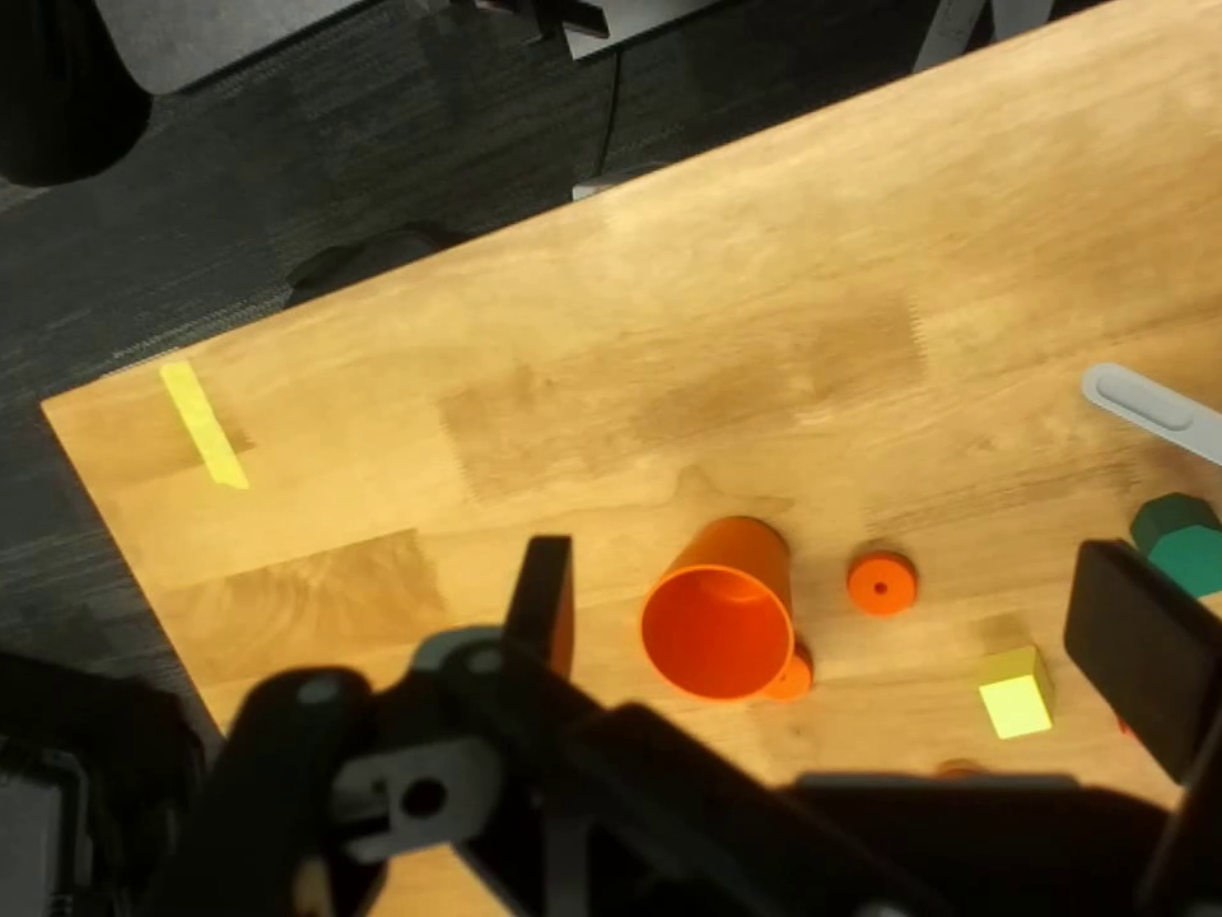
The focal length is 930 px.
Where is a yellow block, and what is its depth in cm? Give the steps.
Position in the image: (1015, 694)
Edges: (1007, 652), (1025, 733)
Size in pixels = sqrt((1025 - 1007)^2 + (733 - 652)^2) = 83 px
True size: about 4.2 cm
Depth = focal length * true size / size in pixels = 930 * 4.2 / 83 = 47.1 cm
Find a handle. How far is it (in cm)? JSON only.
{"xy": [1184, 422], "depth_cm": 39.5}
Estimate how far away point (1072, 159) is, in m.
0.42
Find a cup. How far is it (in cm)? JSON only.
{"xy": [738, 561], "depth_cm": 45.2}
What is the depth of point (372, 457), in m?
0.57
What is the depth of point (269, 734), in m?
0.10
